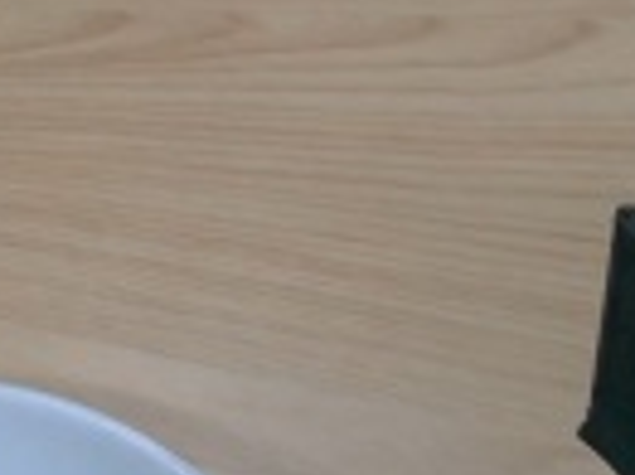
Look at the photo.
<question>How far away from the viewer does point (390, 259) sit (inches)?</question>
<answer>8.0 inches</answer>
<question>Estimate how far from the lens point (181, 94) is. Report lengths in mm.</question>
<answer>250 millimeters</answer>
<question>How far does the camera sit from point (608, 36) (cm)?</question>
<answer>22.4 centimeters</answer>
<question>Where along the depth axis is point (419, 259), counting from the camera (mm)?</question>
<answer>202 millimeters</answer>
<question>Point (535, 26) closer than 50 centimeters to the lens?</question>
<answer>Yes</answer>
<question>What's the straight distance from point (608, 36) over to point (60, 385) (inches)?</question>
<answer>5.2 inches</answer>
